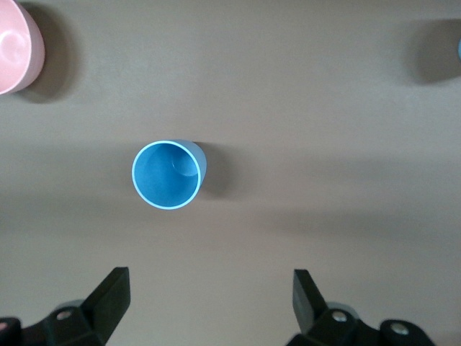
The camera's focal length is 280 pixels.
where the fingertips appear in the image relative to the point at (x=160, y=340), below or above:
above
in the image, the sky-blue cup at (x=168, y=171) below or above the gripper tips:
above
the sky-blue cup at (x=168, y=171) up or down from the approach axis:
up
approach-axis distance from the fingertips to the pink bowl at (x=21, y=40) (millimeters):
251
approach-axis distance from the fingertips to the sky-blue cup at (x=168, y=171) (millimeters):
240
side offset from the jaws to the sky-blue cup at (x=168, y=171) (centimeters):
left: 7.7
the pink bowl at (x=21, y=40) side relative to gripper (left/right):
left
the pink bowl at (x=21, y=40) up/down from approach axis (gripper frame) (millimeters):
up: 219
